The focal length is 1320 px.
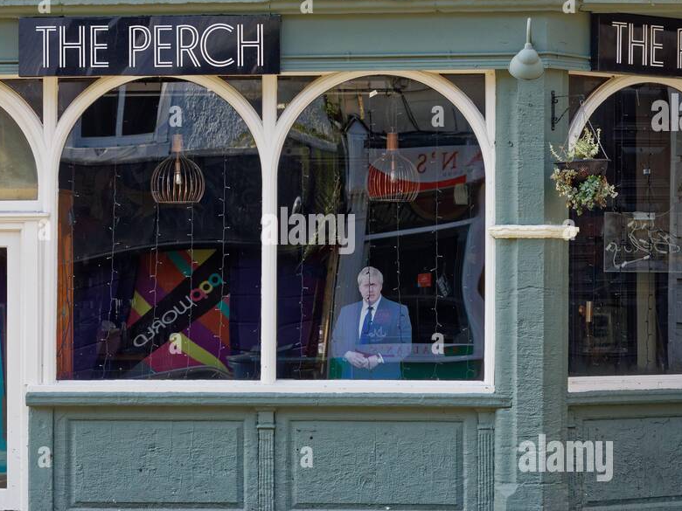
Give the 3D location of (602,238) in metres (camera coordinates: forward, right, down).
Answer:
(9.99, 1.97, -0.13)

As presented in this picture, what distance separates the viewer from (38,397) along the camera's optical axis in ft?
31.4

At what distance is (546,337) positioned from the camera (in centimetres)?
946

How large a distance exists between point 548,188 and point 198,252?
2608 mm

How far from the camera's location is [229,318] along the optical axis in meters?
9.76

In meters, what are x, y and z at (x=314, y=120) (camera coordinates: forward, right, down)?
(9.75, -0.20, -1.00)

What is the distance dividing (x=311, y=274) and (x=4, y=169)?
2428 millimetres

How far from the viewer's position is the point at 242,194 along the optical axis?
9749mm

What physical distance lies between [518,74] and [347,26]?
4.17 feet

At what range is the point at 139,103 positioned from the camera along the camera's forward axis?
9800 millimetres

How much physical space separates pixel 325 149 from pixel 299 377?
5.57 feet

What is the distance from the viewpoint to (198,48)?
9.51 meters

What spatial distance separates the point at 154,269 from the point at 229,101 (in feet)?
4.48

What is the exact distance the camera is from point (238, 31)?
9481mm

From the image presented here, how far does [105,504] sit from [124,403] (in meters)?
0.76

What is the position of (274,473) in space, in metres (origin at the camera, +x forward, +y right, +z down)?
(9.55, -0.48, 1.59)

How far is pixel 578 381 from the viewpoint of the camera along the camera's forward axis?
971 cm

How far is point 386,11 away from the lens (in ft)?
31.0
